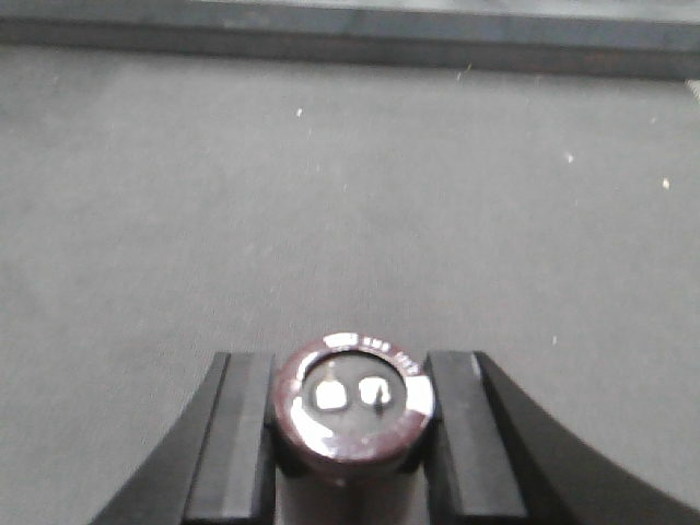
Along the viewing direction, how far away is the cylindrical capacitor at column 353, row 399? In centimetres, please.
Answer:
About 9.6 centimetres from the camera.
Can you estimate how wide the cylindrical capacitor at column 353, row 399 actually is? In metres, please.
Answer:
0.027 metres
